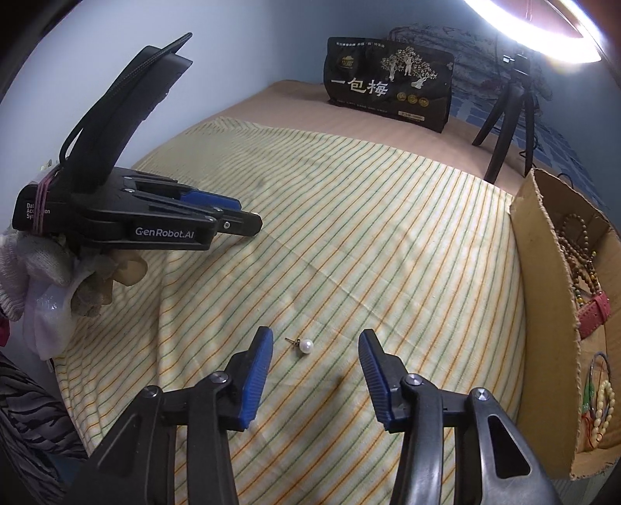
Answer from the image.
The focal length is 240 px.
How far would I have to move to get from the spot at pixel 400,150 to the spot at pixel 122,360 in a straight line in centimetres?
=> Estimated: 38.5 centimeters.
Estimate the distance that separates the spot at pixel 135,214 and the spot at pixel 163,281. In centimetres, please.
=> Somewhere around 11.2 centimeters.
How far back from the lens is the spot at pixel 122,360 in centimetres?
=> Roughly 14.2 centimeters.
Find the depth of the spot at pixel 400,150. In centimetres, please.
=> The spot at pixel 400,150 sits about 27.3 centimeters away.
